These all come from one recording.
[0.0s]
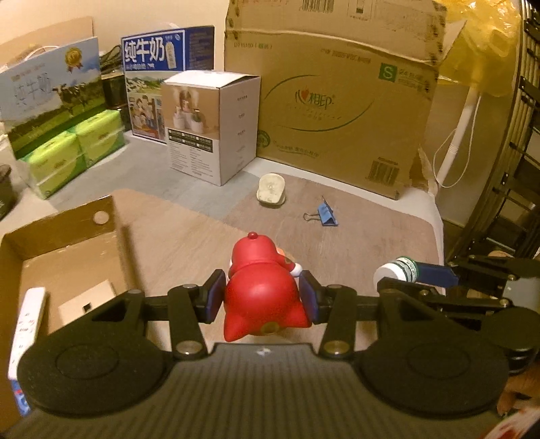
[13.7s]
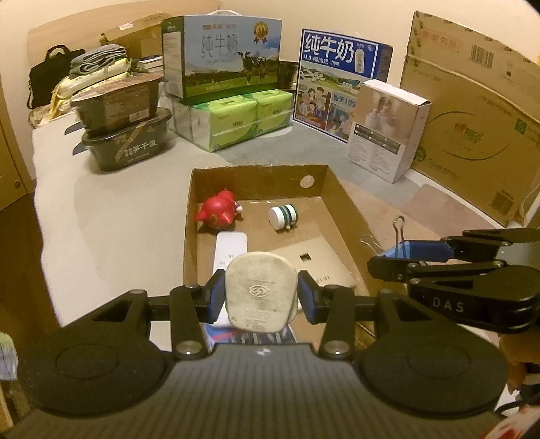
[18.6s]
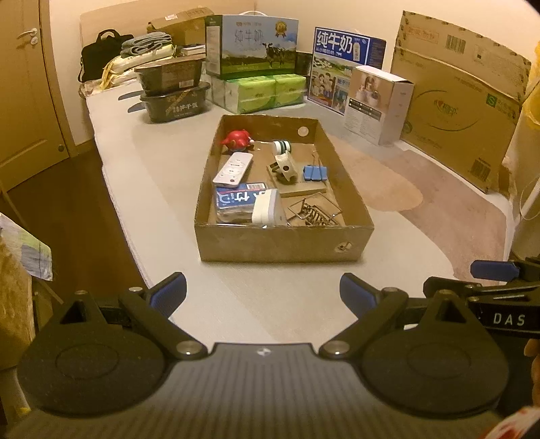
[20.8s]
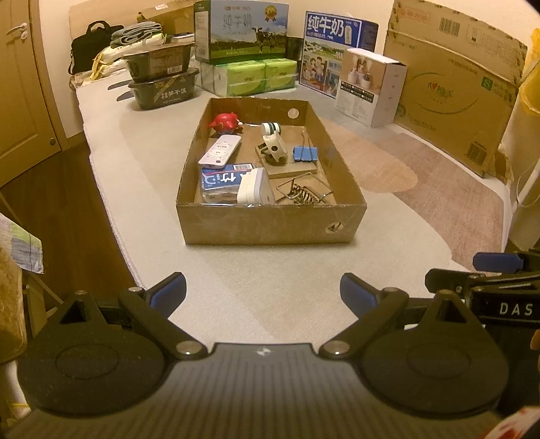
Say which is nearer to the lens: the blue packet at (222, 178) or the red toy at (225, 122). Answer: When the blue packet at (222, 178) and the red toy at (225, 122) are compared by distance to the camera, the closer is the blue packet.
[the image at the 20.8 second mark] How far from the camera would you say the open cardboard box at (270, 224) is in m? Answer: The camera sees the open cardboard box at (270, 224) at a depth of 0.277 metres.
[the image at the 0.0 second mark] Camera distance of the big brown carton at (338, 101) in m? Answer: The distance between the lens and the big brown carton at (338, 101) is 0.394 metres.
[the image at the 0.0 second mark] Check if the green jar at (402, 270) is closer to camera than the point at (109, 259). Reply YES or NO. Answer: YES.
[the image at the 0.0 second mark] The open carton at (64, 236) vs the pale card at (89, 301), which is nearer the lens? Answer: The open carton at (64, 236) and the pale card at (89, 301) differ in depth, and the closer of them is the pale card.
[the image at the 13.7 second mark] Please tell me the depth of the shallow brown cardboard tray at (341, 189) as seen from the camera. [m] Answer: The shallow brown cardboard tray at (341, 189) sits 0.352 metres from the camera.
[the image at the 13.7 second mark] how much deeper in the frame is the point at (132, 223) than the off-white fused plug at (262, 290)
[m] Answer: The camera's distance to the point at (132, 223) is greater than its distance to the off-white fused plug at (262, 290) by 0.215 metres.
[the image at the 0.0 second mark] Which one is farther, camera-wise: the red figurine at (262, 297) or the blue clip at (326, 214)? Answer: Between the red figurine at (262, 297) and the blue clip at (326, 214), the object deeper in the scene is the blue clip.
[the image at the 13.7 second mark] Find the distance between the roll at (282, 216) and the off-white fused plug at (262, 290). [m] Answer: Straight-line distance, the roll at (282, 216) to the off-white fused plug at (262, 290): 0.209 metres.
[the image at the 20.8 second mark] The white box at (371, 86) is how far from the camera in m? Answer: In camera coordinates, the white box at (371, 86) has a depth of 0.518 metres.
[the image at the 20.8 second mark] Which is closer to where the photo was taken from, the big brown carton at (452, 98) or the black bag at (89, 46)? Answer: Of the big brown carton at (452, 98) and the black bag at (89, 46), the lower depth value goes to the big brown carton.
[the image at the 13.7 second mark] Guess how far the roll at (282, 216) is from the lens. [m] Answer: The depth of the roll at (282, 216) is 0.340 metres.
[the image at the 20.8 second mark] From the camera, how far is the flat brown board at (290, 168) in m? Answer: The flat brown board at (290, 168) sits 0.402 metres from the camera.
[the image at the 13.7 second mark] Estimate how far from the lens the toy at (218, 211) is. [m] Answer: The toy at (218, 211) is at a depth of 0.321 metres.
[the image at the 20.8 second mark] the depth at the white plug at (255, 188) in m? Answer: Along the camera's viewing axis, the white plug at (255, 188) is 0.276 metres out.
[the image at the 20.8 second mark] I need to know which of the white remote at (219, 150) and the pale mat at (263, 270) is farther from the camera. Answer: Of the white remote at (219, 150) and the pale mat at (263, 270), the one sitting further away is the white remote.
